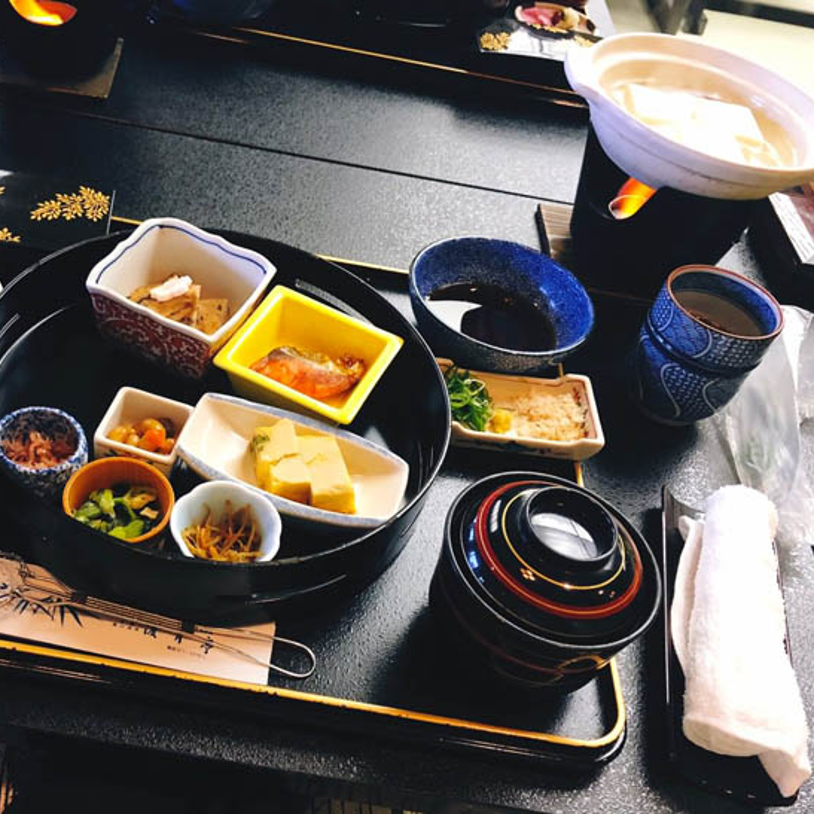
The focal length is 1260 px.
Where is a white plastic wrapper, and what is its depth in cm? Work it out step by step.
Location: (782, 421)
Edge pixels: (779, 543), (796, 308)
Span in pixels = sqrt((796 - 779)^2 + (543 - 308)^2) = 236 px
Physical span ≈ 13.7 cm
Distance from the camera = focal length * physical span / span in pixels = 1260 * 13.7 / 236 = 73.1 cm
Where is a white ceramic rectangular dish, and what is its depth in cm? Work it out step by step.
Location: (235, 462)
Edge pixels: (188, 426), (402, 497)
Span in pixels = sqrt((402 - 188)^2 + (497 - 426)^2) = 225 px
Physical span ≈ 11.4 cm
Distance from the camera = focal length * physical span / span in pixels = 1260 * 11.4 / 225 = 63.8 cm
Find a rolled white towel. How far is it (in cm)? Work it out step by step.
Location: (737, 639)
Edge pixels: (716, 493), (784, 793)
Span in pixels = sqrt((784 - 716)^2 + (793 - 493)^2) = 308 px
Physical span ≈ 14.4 cm
Distance from the camera = focal length * physical span / span in pixels = 1260 * 14.4 / 308 = 58.9 cm
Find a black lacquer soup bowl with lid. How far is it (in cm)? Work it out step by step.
Location: (543, 579)
Edge pixels: (448, 517), (633, 639)
Span in pixels = sqrt((633 - 448)^2 + (639 - 517)^2) = 222 px
Physical span ≈ 9.6 cm
Distance from the camera = focal length * physical span / span in pixels = 1260 * 9.6 / 222 = 54.5 cm
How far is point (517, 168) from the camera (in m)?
0.912
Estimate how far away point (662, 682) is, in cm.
60.1
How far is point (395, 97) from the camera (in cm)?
97.3
